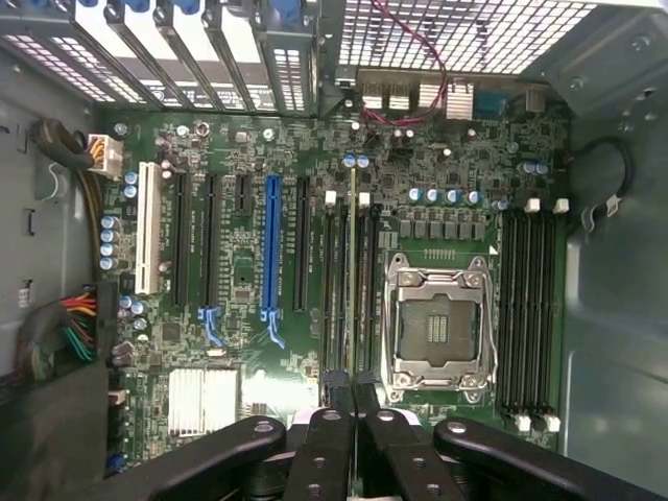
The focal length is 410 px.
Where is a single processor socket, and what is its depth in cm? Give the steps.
Pixel: (435, 326)
Opposite edges: (439, 388), (440, 268)
Apparent size = √((440 - 439)² + (388 - 268)²) = 120 px
Real size ≈ 8.3 cm
Distance = focal length · real size / apparent size = 410 · 8.3 / 120 = 28.4 cm
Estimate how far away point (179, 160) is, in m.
0.280
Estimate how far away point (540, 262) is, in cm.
28.9
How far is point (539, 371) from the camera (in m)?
0.289
